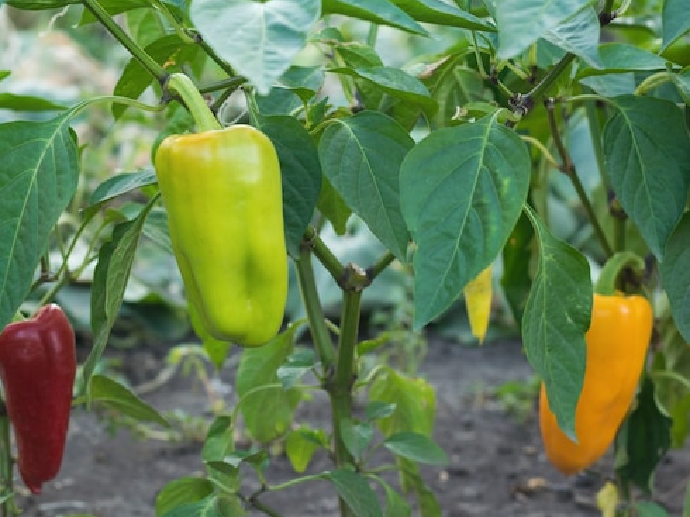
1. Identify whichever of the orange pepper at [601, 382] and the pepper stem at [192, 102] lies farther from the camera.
the orange pepper
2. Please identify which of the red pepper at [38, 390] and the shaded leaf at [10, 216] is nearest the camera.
the shaded leaf
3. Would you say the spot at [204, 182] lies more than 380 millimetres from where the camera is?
yep
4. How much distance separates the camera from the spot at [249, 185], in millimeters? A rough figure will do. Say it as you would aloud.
eight hundred twenty-one millimetres
